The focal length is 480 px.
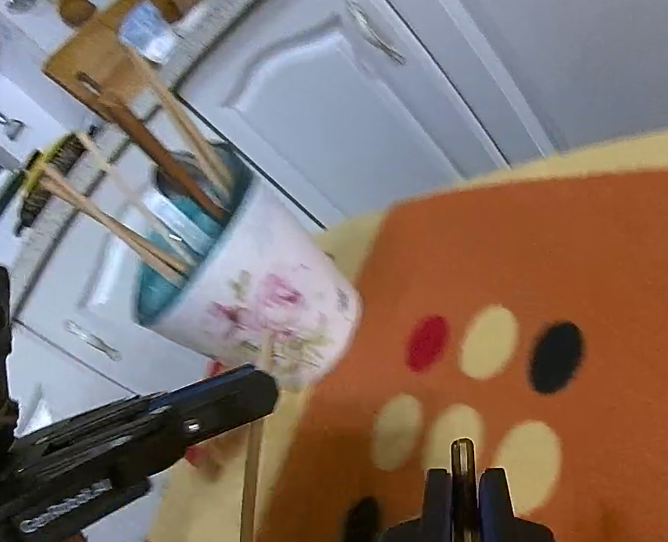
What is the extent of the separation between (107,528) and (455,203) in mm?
732

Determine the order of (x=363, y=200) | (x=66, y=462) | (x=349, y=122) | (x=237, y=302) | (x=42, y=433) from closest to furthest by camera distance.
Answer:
(x=66, y=462), (x=42, y=433), (x=237, y=302), (x=349, y=122), (x=363, y=200)

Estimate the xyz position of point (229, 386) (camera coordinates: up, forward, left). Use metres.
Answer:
(-0.044, 0.186, 0.043)

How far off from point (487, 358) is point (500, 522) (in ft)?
0.484

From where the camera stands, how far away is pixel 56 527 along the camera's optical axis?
113 millimetres

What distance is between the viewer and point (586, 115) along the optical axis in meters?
0.526

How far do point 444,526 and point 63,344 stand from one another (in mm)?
743

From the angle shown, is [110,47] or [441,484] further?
[110,47]

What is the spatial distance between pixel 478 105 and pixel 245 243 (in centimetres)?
45.7

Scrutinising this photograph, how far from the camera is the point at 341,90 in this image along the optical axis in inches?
27.01

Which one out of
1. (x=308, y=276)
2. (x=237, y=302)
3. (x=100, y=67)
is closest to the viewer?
(x=237, y=302)

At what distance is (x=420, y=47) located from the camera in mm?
564

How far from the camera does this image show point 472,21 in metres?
0.501

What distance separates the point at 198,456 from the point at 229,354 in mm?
149

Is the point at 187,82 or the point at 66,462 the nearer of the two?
the point at 66,462

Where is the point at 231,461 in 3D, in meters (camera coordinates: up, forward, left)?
(-0.140, 0.344, 0.084)

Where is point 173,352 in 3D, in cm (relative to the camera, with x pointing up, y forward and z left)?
(-12.7, 79.1, 28.0)

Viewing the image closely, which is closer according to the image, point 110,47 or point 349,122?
point 349,122

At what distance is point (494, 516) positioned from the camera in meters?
0.089

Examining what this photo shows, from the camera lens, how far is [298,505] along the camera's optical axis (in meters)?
0.262

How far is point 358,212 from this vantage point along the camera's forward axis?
0.938 m

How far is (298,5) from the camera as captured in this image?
579 mm

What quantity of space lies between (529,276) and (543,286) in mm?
13
